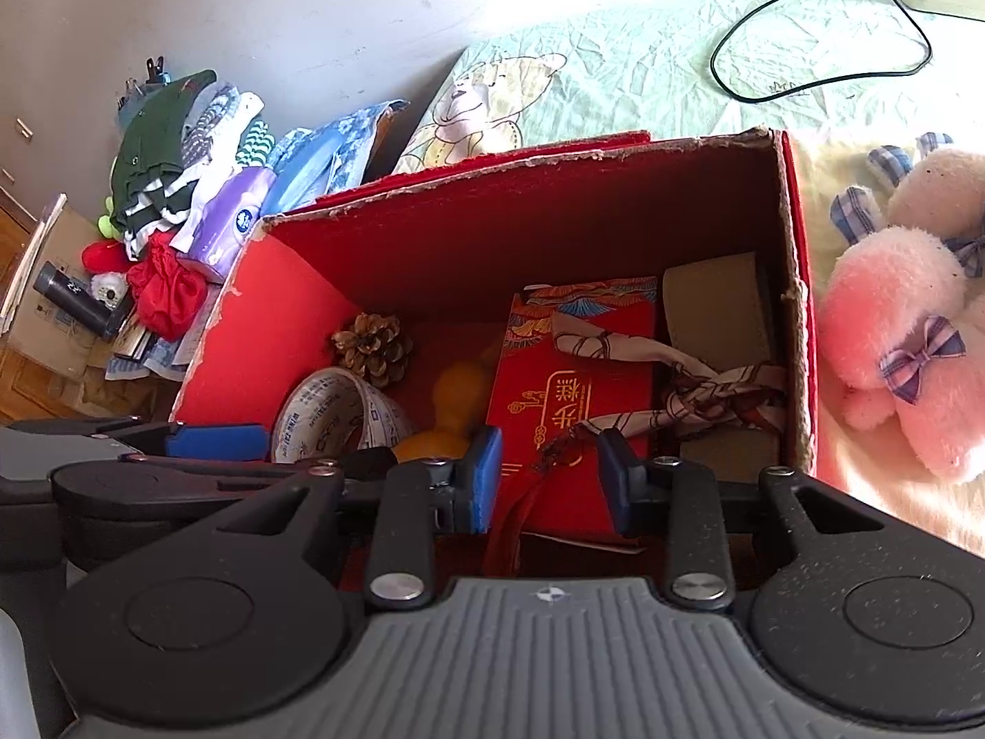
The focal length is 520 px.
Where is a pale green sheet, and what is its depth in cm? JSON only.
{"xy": [656, 63], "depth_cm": 40.6}
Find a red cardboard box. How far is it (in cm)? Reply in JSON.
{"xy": [234, 312], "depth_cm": 23.9}
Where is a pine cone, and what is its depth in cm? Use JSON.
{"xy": [371, 346], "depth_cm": 29.3}
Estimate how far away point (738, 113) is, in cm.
33.7
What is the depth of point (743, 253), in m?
0.20
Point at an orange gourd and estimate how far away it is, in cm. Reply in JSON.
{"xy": [449, 408], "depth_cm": 24.3}
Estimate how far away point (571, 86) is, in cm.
42.8
